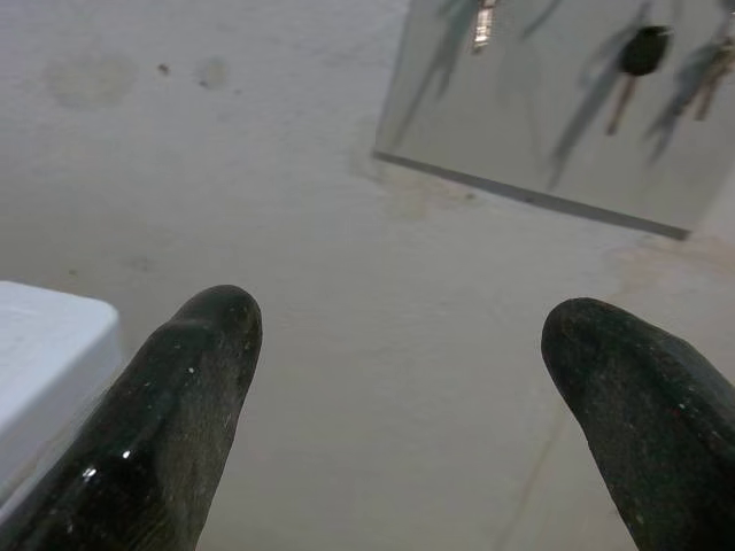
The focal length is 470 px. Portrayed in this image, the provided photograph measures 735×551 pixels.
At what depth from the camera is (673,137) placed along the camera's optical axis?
39.7 cm

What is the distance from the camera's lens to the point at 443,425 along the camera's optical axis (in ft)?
1.791

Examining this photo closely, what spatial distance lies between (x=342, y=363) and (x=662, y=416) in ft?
1.502

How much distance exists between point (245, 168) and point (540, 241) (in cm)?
28.5

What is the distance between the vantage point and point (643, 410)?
0.071m

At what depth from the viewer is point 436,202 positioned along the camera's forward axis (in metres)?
0.434

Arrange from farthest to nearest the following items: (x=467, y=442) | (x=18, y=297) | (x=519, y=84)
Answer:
1. (x=467, y=442)
2. (x=519, y=84)
3. (x=18, y=297)

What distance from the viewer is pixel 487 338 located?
49.5cm

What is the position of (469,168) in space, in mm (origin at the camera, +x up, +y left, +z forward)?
(94, -86, 418)

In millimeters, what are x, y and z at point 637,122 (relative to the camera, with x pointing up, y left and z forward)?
(127, -223, 393)

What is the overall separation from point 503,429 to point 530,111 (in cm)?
35.5

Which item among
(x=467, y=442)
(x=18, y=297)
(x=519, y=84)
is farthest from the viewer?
(x=467, y=442)

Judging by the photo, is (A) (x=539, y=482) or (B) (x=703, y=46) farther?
(A) (x=539, y=482)

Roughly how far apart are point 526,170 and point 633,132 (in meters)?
0.092

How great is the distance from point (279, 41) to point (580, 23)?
23.9 centimetres

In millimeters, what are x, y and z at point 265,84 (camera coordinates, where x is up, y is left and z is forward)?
(160, 91, 394)

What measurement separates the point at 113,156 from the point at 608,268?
479 mm

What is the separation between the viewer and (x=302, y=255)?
46.0 centimetres

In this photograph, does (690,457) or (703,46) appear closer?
(690,457)

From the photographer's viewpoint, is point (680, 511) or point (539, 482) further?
point (539, 482)

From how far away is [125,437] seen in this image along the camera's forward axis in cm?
5.7

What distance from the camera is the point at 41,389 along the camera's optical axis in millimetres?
263

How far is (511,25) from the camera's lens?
367 mm
